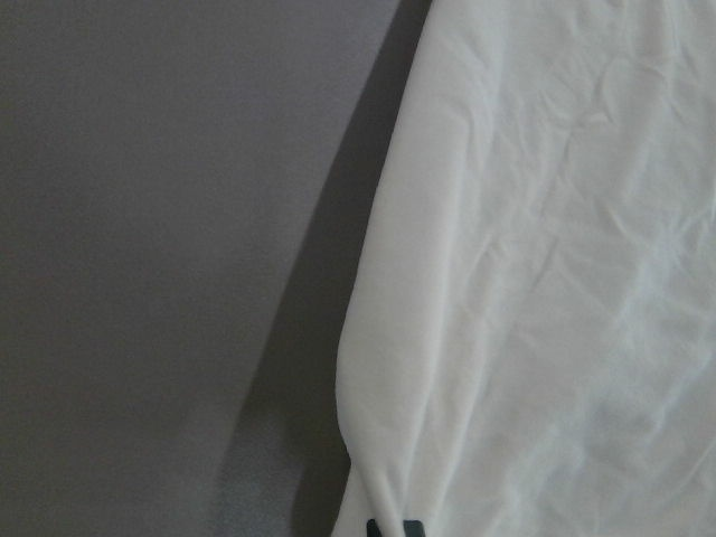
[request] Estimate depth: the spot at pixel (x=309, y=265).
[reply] It's 16.3 centimetres away.
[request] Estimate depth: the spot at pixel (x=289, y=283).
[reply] It's 16.0 centimetres away.
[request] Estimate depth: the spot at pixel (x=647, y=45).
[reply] It's 21.1 centimetres away.
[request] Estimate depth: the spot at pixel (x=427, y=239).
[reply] It's 16.9 centimetres away.
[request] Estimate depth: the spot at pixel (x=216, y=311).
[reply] It's 15.2 centimetres away.
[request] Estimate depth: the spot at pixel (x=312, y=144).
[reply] It's 16.1 centimetres away.
